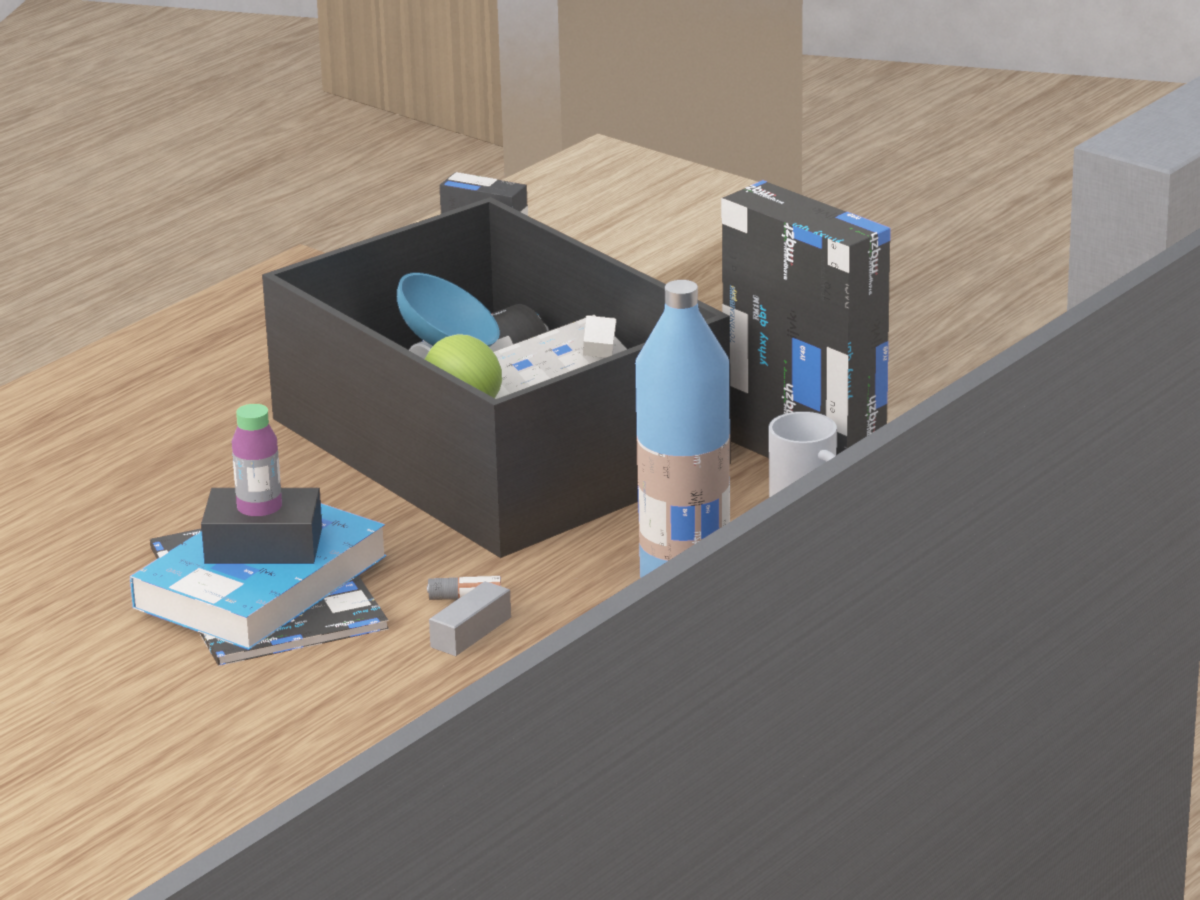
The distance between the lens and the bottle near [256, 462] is 332 cm.
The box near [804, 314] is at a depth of 350 cm.
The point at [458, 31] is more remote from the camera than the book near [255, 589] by 335 cm.
